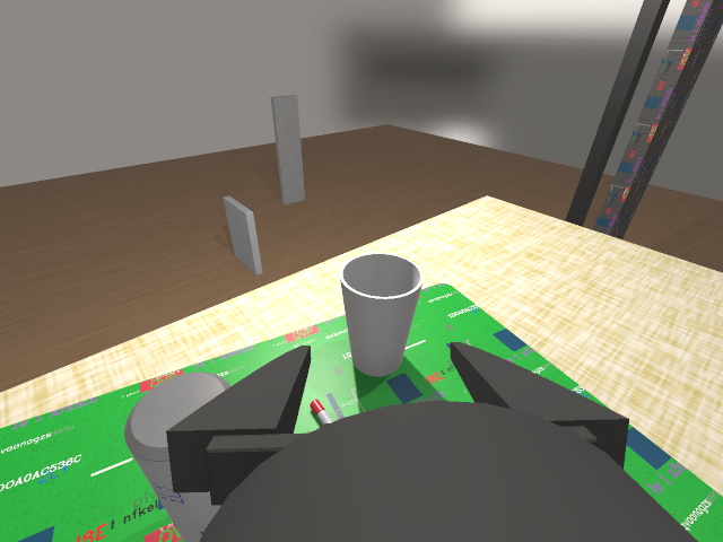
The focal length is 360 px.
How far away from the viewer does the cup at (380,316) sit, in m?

Close to 0.32 m.

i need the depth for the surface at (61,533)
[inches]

That's 10 in.

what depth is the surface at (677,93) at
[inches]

The camera is 46 in from the surface at (677,93).

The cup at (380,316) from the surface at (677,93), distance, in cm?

That's roughly 148 cm.

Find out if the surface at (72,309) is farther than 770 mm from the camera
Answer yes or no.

Yes

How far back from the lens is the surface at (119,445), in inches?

It's about 12 in away.

